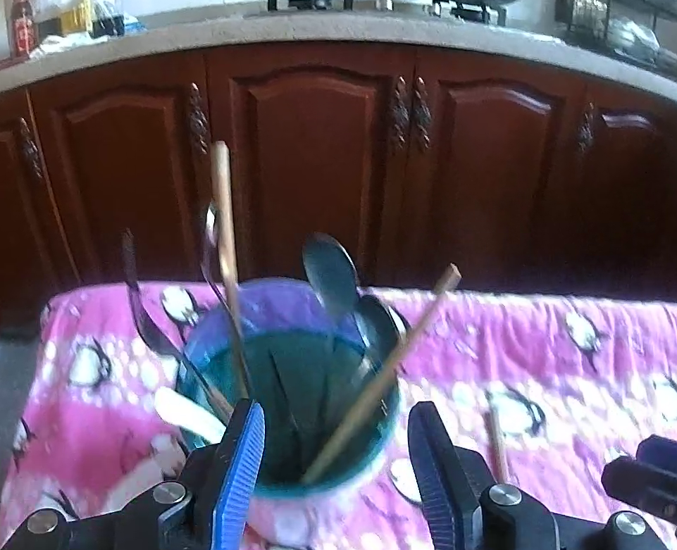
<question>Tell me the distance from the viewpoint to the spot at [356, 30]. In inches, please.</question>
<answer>28.0</answer>
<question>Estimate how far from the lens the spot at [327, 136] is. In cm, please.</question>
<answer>84.9</answer>
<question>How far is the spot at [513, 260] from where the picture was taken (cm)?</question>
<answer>105.7</answer>
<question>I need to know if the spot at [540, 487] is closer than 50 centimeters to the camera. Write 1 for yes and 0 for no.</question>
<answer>1</answer>
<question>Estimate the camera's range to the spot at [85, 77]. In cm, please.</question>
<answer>70.2</answer>
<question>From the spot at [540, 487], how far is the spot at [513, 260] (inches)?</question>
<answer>33.4</answer>
